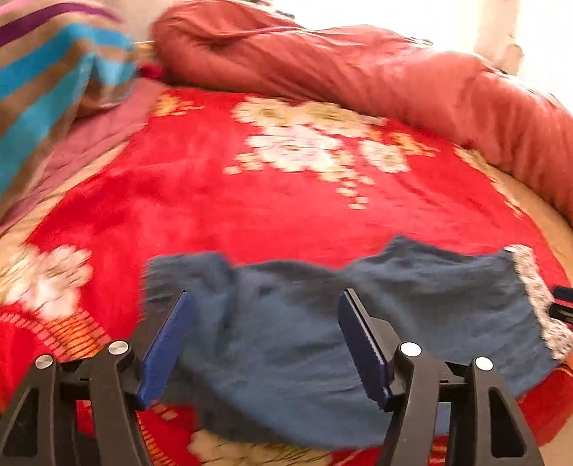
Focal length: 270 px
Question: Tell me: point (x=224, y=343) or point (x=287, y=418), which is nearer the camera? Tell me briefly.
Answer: Should be point (x=287, y=418).

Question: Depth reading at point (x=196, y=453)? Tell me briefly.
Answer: 139 mm, roughly.

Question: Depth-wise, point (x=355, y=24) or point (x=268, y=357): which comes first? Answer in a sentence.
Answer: Point (x=268, y=357) is nearer the lens.

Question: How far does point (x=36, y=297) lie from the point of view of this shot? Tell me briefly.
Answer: Depth: 182 mm.

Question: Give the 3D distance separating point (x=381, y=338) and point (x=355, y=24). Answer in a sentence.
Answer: It's about 939 mm.

